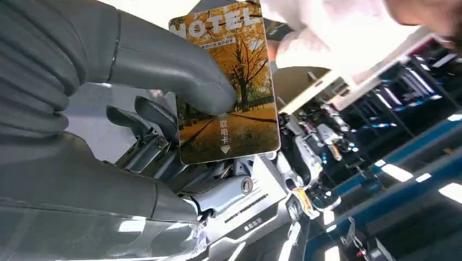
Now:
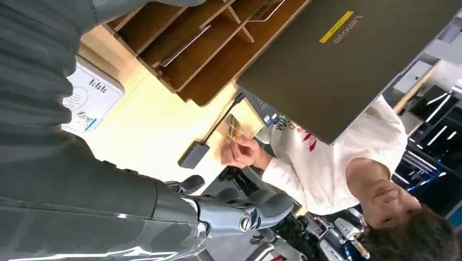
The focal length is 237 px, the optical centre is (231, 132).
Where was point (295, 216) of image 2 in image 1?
[277, 112]
